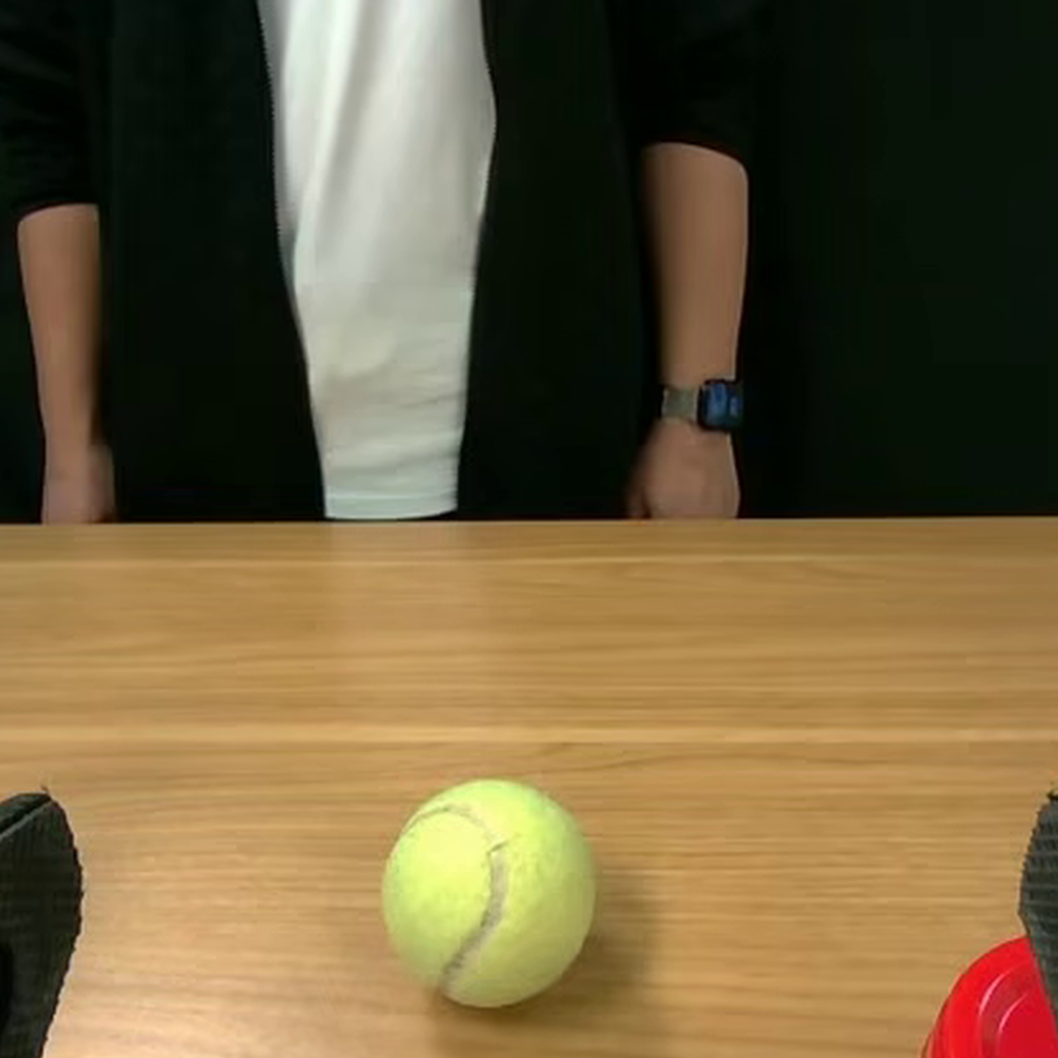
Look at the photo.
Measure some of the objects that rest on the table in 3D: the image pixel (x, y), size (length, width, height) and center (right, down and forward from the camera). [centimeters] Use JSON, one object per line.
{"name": "yellow tennis ball", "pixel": [489, 886], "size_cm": [6.0, 3.8, 6.5], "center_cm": [-1.1, 11.8, 29.9]}

